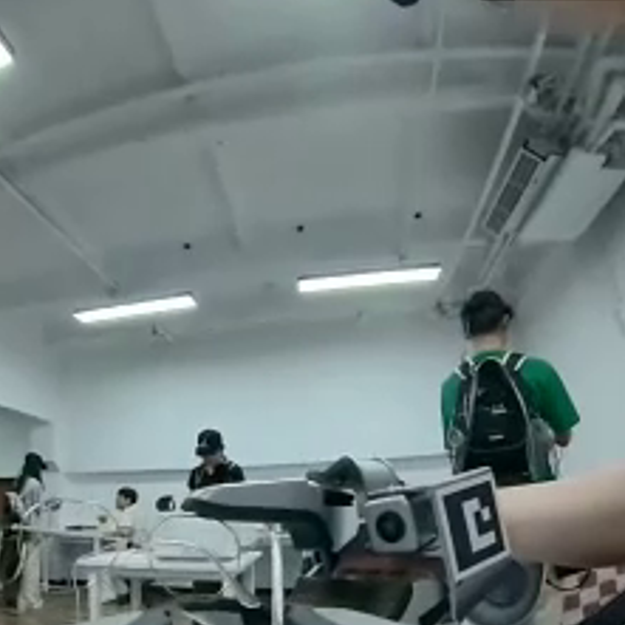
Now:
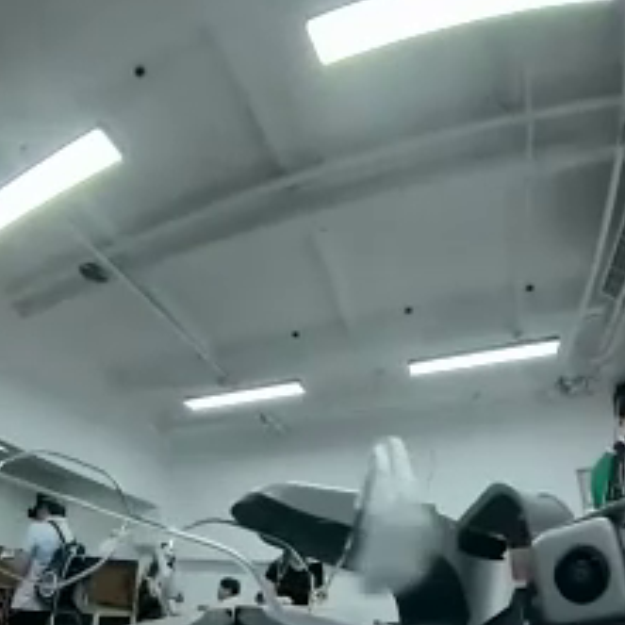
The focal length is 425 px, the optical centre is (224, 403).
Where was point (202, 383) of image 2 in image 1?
[92, 295]
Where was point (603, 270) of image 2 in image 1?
[489, 207]
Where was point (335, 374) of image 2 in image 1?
[226, 288]
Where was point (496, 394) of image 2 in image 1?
[378, 313]
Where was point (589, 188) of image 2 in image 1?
[485, 129]
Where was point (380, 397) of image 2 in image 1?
[269, 311]
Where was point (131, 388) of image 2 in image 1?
[16, 302]
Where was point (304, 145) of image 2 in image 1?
[208, 57]
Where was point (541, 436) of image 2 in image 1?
[417, 353]
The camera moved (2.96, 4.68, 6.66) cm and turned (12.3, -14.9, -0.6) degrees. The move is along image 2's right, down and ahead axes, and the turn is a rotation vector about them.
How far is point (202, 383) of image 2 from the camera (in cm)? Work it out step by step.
Match in image 1: (92, 295)
Lens distortion: small
Without the rotation = (92, 295) rotated by (-12.3, 14.9, 0.6) degrees = (210, 391)
Disparity in x = 210 - 202 = 8 px, too small to triangulate
Depth ≈ 508.4 cm
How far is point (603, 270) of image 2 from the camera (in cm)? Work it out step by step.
Match in image 1: (489, 207)
Lens distortion: too large to triangulate
Depth ≈ 270.0 cm
